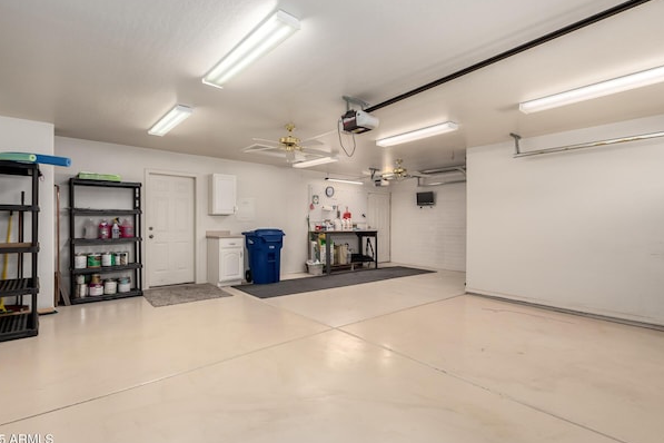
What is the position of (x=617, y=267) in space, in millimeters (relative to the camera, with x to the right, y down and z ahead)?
(3671, 595, 4064)

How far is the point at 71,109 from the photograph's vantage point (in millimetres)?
3668

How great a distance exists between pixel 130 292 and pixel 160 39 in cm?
424

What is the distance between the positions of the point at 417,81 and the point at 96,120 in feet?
13.2

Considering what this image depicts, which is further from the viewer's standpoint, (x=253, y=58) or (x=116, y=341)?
(x=116, y=341)

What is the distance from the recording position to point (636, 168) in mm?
3949

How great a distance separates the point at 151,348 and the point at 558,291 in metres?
5.21

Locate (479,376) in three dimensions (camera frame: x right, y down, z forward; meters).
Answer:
(1.17, 1.23, 2.50)

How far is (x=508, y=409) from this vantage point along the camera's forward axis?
2070 millimetres

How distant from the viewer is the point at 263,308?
14.5 ft

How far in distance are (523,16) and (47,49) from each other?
11.2 ft

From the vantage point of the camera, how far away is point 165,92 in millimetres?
3225

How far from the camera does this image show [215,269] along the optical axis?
19.6 feet

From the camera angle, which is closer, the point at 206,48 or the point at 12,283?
the point at 206,48

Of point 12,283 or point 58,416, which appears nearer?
point 58,416

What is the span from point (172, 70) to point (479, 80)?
275cm

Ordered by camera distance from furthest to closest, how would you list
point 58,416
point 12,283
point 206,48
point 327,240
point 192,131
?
point 327,240 → point 192,131 → point 12,283 → point 206,48 → point 58,416

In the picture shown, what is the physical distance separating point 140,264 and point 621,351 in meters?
6.25

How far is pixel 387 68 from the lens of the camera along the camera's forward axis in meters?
2.68

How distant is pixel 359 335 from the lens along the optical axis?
11.1 feet

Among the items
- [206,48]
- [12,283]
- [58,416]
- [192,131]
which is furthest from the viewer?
[192,131]

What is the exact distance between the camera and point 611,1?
73.6 inches

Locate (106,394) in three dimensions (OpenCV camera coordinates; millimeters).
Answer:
(-1571, 1204, 2176)
